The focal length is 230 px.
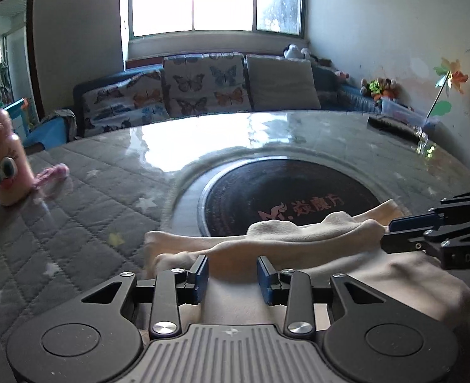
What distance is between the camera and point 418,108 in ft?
4.320

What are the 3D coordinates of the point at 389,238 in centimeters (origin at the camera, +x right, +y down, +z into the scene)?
(13.2, 3.8, 16.4)

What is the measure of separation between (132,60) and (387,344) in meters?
2.207

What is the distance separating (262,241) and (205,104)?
1.597 metres

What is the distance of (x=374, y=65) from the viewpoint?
1.636 m

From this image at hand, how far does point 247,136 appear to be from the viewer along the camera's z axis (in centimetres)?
42.0

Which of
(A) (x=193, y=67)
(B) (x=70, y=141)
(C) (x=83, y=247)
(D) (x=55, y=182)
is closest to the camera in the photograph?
(C) (x=83, y=247)

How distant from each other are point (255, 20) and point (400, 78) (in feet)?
5.778

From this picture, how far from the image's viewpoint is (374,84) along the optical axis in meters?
1.609

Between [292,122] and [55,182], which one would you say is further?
[292,122]

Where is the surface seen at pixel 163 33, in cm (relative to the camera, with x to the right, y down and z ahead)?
(-75.7, -172.2, 200.9)

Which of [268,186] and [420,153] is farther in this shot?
[420,153]

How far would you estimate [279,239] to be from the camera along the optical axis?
0.607 ft

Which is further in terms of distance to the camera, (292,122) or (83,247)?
(292,122)

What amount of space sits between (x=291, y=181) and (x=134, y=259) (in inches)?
8.49

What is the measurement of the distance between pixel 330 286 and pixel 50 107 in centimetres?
219.4

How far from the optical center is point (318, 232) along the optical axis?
0.629 ft

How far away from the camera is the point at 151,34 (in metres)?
1.983

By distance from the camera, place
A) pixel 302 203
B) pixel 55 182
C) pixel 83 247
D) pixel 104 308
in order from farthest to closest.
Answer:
pixel 55 182, pixel 302 203, pixel 83 247, pixel 104 308

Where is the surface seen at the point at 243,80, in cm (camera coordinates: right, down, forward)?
(6.3, -85.8, 166.0)

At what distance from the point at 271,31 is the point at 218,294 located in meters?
3.013

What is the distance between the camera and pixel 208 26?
2.143 m

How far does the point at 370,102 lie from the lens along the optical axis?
1.582 meters
